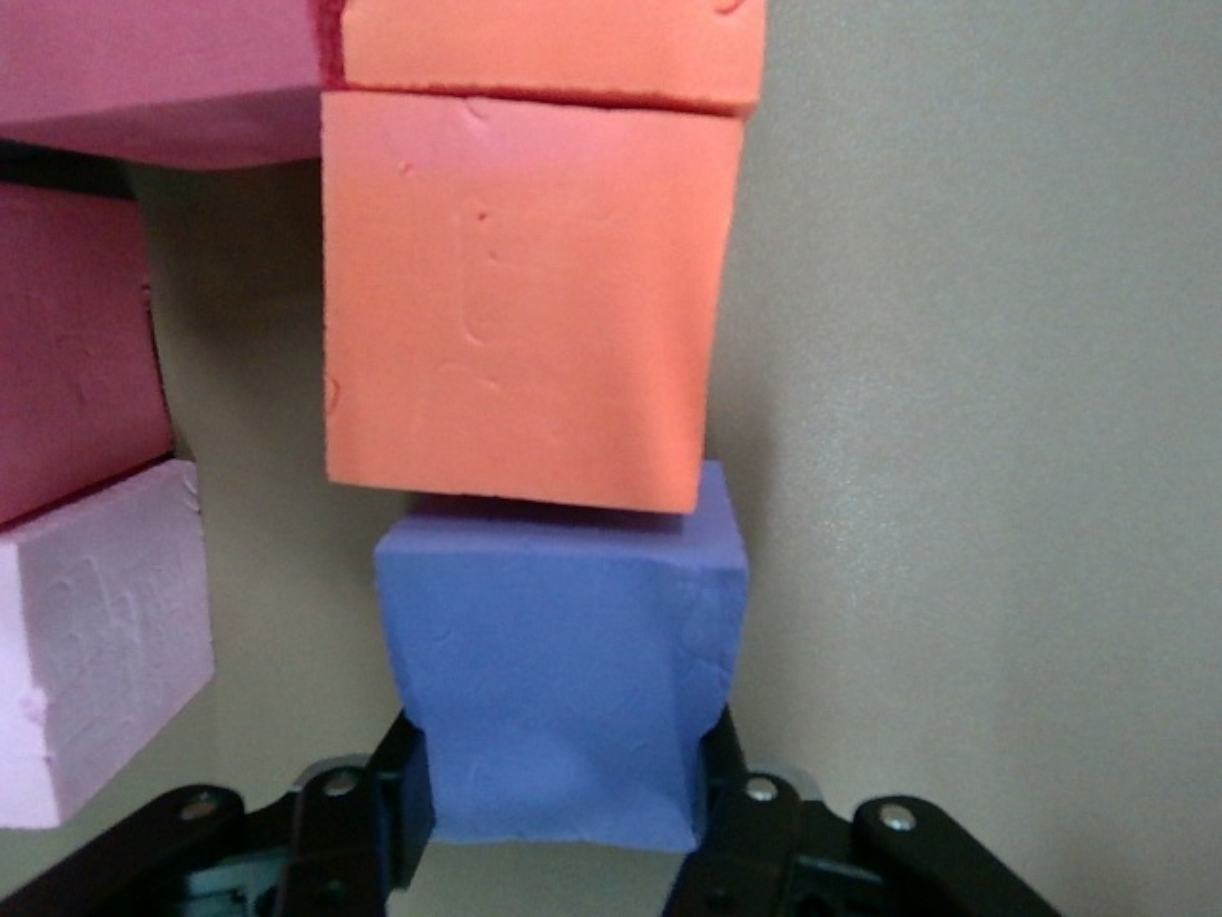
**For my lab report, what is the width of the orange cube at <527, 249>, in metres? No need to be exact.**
0.06 metres

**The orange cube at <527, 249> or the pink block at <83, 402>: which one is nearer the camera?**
The orange cube

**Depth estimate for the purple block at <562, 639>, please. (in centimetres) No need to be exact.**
12 centimetres

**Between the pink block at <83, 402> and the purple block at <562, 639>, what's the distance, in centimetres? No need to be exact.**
11 centimetres

